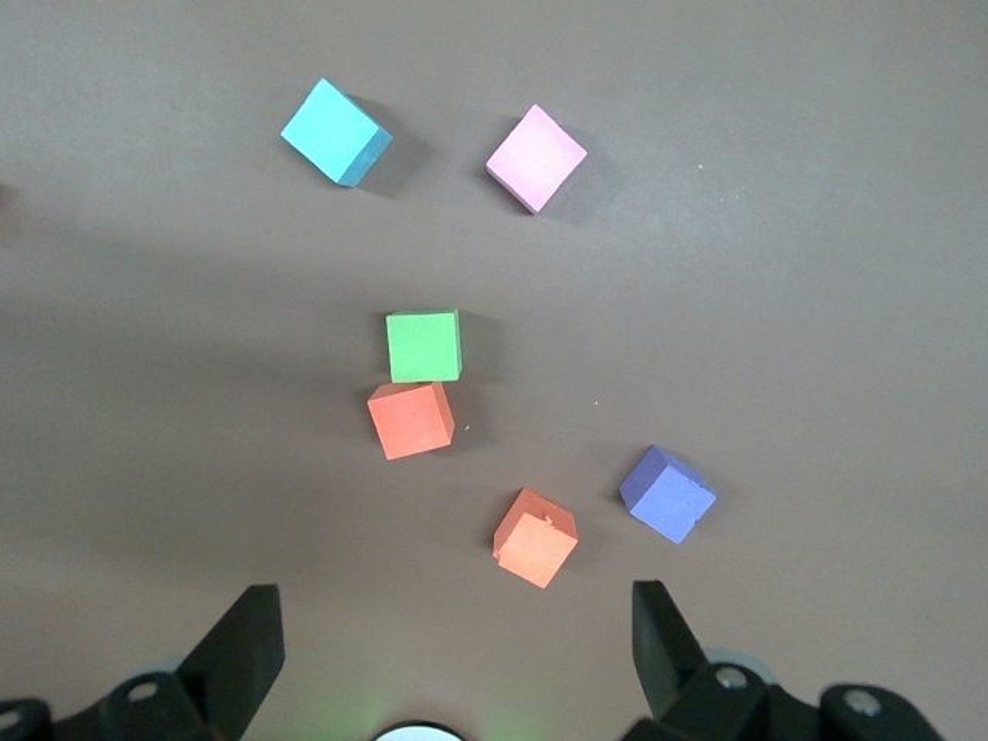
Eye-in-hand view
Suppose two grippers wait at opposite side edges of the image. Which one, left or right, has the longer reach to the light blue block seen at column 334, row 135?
right

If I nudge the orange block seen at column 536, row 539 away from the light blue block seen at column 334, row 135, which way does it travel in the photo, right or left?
right

